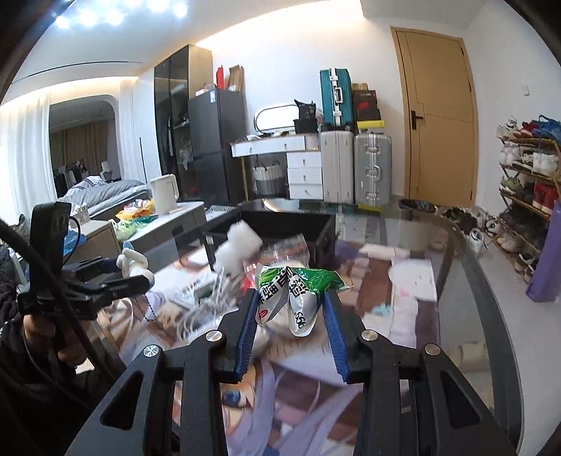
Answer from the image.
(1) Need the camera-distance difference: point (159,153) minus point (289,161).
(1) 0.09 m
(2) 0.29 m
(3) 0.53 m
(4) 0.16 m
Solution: (3) 0.53 m
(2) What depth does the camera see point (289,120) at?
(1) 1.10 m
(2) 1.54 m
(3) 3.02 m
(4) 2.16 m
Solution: (4) 2.16 m
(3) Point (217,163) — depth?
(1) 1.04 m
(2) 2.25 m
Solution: (2) 2.25 m
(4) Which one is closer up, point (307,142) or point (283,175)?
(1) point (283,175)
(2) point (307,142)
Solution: (2) point (307,142)
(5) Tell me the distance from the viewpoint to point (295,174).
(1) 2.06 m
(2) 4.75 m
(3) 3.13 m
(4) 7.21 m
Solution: (1) 2.06 m
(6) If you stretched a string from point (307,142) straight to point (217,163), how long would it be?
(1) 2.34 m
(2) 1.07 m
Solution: (2) 1.07 m
